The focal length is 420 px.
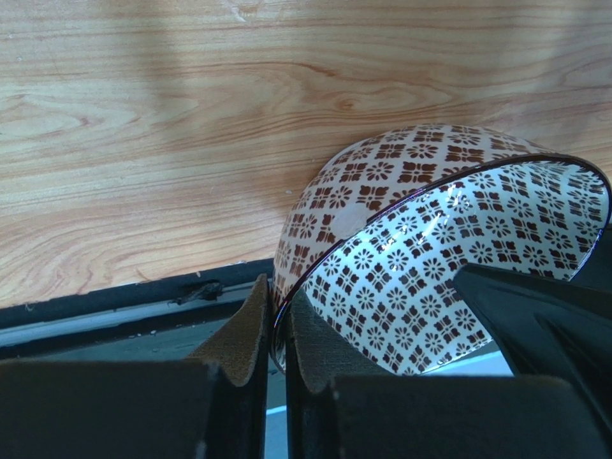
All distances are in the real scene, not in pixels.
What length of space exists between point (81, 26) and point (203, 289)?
0.137 m

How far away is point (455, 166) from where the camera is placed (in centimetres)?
10.5

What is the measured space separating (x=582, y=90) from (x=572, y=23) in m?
0.035

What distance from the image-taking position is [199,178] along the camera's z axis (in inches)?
6.05

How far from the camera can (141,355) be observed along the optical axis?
218 mm

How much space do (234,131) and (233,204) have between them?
0.033m

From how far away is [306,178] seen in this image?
168 millimetres

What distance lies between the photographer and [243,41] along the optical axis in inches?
4.90

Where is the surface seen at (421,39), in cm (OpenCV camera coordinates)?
(3.9, -6.4, 14.2)

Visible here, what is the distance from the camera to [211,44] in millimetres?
122

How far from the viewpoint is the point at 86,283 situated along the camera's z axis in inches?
6.78

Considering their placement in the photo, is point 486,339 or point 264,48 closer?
point 264,48

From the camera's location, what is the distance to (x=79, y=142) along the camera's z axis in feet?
0.426

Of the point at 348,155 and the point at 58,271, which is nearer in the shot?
the point at 348,155

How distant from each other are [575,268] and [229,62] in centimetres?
14.5

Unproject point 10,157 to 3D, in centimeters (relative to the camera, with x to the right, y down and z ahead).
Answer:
(-9.5, -2.3, 12.6)

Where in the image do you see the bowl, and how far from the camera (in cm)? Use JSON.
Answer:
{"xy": [443, 249], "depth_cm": 17.8}

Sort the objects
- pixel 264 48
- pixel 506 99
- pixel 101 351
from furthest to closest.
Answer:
pixel 101 351
pixel 506 99
pixel 264 48
